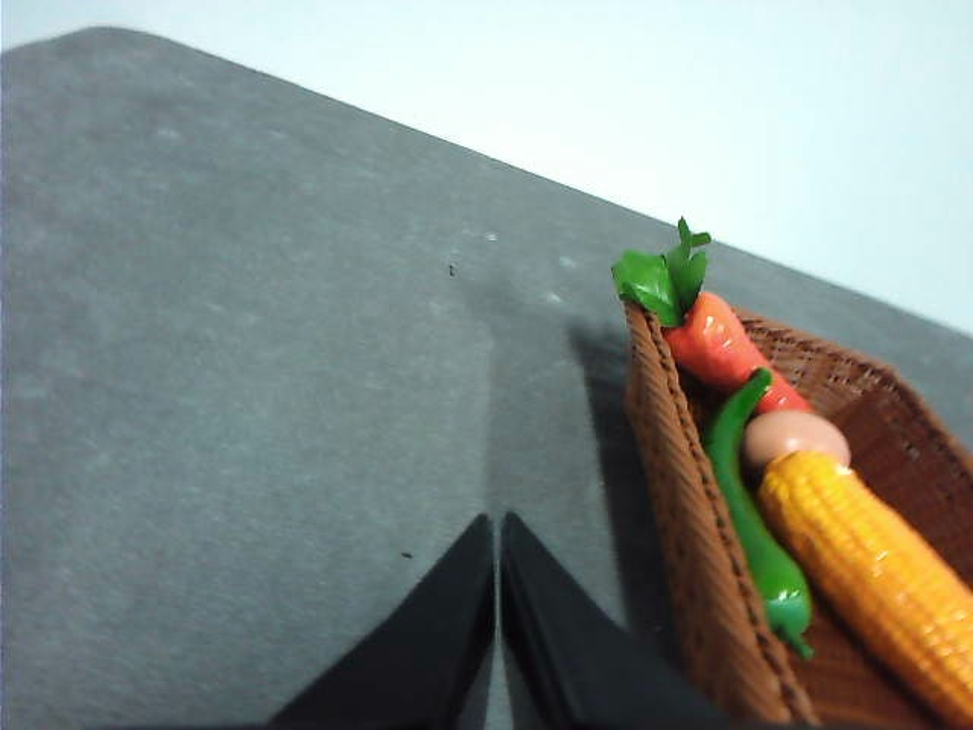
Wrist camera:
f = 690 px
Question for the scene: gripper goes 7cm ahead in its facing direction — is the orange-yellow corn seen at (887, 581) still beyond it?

Yes.

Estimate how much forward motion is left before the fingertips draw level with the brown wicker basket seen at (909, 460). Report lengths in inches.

10.0in.

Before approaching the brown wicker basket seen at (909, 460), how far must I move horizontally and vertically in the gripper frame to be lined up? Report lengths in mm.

Right by 238mm / down by 121mm.

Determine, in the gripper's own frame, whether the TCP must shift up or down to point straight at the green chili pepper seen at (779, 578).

Down.

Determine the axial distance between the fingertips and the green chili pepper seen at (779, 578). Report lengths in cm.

11.5cm.

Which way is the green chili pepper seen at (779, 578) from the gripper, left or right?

Right.

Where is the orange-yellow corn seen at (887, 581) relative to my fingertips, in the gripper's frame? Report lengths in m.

Right by 0.160m / down by 0.113m / forward by 0.132m.

